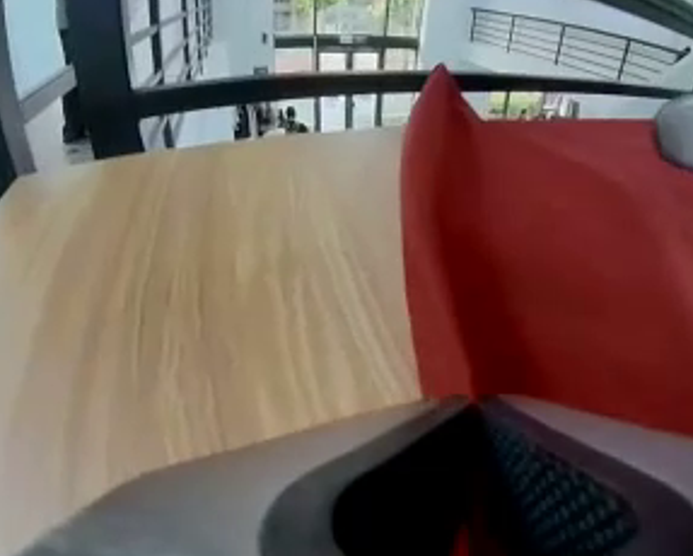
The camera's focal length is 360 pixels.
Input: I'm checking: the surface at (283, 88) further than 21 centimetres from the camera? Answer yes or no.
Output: Yes.
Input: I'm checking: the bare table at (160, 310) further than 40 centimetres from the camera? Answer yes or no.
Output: No.
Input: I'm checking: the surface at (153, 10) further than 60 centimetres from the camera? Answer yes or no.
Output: Yes.
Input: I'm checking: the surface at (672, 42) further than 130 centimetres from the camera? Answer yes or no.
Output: Yes.
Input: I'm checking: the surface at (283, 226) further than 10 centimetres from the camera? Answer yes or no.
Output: Yes.
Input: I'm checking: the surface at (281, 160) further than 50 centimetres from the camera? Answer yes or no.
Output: No.
